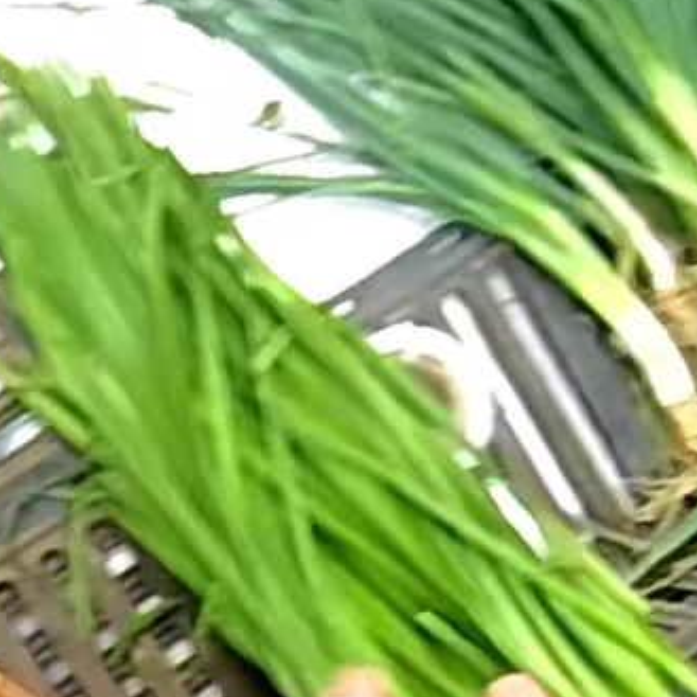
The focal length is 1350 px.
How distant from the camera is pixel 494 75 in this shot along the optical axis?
58.7cm

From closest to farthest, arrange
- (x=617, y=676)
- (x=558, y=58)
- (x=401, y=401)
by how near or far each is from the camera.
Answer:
(x=617, y=676) → (x=401, y=401) → (x=558, y=58)

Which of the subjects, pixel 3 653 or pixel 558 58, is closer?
pixel 3 653

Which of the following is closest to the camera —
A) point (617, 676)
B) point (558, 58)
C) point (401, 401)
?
point (617, 676)

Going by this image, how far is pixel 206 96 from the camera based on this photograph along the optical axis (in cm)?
57.7

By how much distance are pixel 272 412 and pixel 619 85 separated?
7.59 inches

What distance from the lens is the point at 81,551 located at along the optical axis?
53.4cm

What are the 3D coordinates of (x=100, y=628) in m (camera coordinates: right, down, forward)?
(-0.100, 0.112, 0.529)

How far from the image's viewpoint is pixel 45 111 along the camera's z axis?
21.83 inches

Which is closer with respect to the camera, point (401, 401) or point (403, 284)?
point (401, 401)

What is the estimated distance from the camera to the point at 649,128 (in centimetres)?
56.3

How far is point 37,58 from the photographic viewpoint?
55.9cm

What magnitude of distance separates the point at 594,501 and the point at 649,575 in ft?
0.130

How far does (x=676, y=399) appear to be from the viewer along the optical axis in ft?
1.927

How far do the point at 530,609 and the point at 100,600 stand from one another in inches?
6.93

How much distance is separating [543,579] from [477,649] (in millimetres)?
34

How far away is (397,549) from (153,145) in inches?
7.83

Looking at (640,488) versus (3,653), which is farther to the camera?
(640,488)

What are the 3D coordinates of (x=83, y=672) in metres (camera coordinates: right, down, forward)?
(-0.107, 0.130, 0.528)

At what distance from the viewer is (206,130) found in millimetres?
573

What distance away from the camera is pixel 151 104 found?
22.21 inches

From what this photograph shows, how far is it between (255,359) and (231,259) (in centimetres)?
4.3

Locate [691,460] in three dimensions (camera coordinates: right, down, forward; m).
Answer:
(0.148, 0.049, 0.591)
